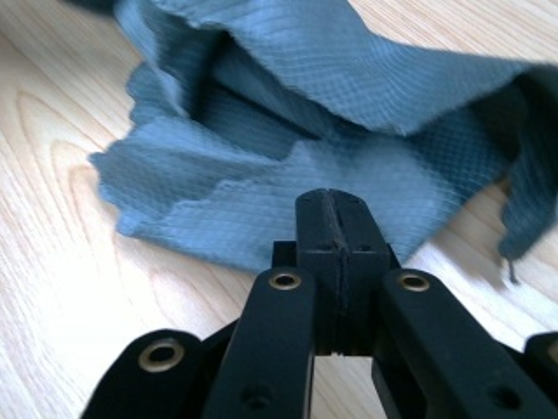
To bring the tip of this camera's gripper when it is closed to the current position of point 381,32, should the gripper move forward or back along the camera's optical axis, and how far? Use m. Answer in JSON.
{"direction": "forward", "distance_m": 0.055}

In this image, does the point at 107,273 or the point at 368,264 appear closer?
the point at 368,264

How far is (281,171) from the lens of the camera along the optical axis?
11.0cm

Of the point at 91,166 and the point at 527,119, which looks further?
the point at 91,166

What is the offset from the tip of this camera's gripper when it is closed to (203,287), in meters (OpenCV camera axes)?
(-0.038, 0.018, 0.011)

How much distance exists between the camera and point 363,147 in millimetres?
115

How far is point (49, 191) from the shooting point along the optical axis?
138 mm

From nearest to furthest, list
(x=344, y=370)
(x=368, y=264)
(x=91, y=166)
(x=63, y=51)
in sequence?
(x=368, y=264) < (x=344, y=370) < (x=91, y=166) < (x=63, y=51)

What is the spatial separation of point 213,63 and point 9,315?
105 millimetres

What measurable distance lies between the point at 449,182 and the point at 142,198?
3.78 inches

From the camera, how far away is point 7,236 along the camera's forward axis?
0.132 metres

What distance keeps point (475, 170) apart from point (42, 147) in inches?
6.16

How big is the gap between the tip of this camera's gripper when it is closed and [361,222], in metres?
0.026

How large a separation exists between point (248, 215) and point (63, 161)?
8.4 centimetres

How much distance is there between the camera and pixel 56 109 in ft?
0.503

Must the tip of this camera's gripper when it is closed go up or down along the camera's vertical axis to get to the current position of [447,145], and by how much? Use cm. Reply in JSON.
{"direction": "up", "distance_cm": 2.7}

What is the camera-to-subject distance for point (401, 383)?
6.6 cm

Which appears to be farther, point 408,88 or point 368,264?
point 408,88

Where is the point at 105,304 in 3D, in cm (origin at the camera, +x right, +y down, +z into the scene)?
(-5.4, 3.0, 12.1)

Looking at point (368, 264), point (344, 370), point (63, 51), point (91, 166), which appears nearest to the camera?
point (368, 264)

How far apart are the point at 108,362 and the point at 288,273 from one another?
0.243ft

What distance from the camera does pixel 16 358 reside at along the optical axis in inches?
4.55

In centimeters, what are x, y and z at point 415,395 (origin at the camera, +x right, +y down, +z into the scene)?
(2.3, 3.1, 6.3)

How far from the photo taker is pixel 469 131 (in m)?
0.124

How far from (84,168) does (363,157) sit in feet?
0.331

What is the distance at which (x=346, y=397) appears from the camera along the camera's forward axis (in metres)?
0.108

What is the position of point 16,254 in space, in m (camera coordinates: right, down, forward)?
(-0.087, 0.015, 0.129)
